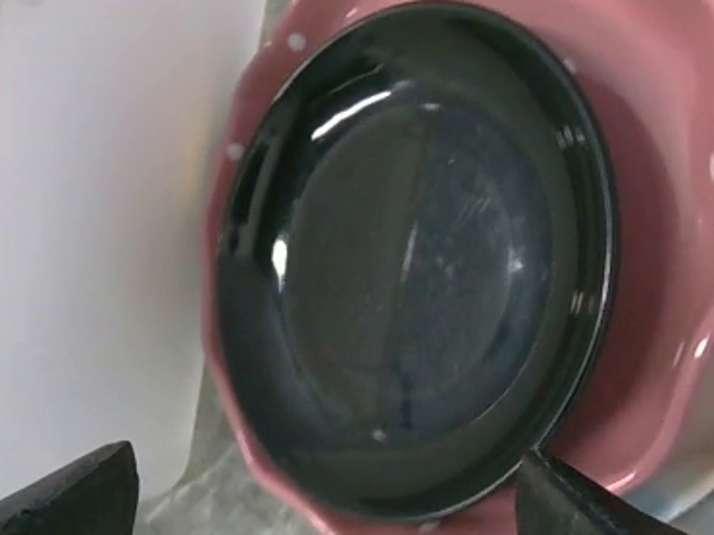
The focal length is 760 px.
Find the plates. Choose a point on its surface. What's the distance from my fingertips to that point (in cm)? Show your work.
Where the fingertips would meet: at (320, 463), depth ≈ 14.9 cm
Plates: at (420, 258), depth ≈ 22.7 cm
Ahead = object depth − fingertip depth = 22.7 − 14.9 = 7.8 cm
Right of the fingertips ≈ 2.7 cm
Down from the fingertips ≈ -5.2 cm
Total distance = √(ahead² + right² + down²) = √(7.8² + 2.7² + (-5.2)²) = 9.8 cm
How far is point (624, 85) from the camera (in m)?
0.190
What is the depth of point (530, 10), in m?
0.210
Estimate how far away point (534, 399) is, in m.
0.189
